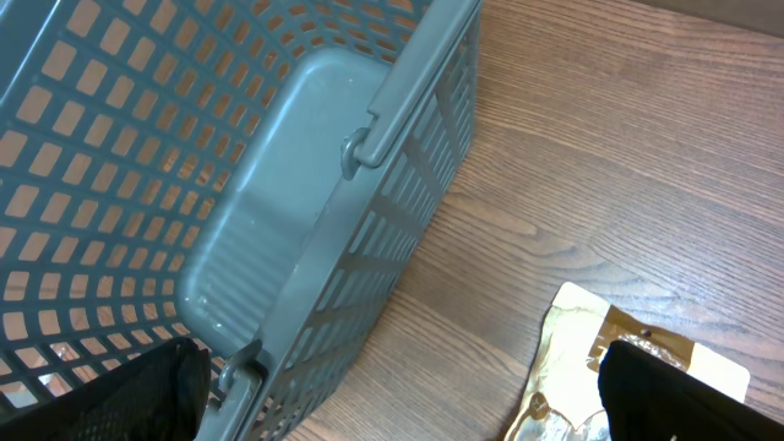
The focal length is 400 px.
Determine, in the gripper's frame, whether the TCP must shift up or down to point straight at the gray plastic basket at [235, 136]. down
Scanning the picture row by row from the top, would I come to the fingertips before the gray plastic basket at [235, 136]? no
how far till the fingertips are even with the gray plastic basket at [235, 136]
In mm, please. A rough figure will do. 363 mm
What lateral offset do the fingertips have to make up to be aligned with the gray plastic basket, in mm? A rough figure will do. 175 mm to the left
